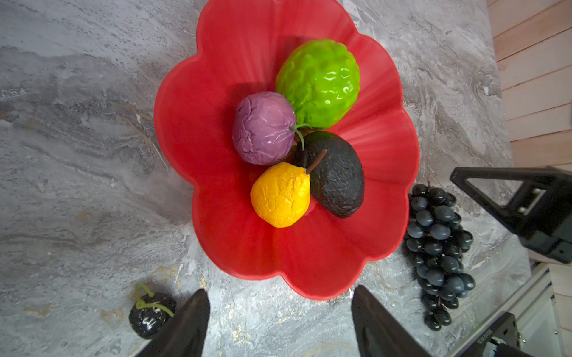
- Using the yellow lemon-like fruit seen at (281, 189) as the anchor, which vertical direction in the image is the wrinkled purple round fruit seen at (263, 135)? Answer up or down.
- up
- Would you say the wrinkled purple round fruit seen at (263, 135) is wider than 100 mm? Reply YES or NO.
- NO
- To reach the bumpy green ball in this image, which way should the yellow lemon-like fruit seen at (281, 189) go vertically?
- up
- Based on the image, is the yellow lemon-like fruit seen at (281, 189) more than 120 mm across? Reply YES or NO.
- NO
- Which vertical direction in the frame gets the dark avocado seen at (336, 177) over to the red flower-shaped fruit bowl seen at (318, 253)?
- down
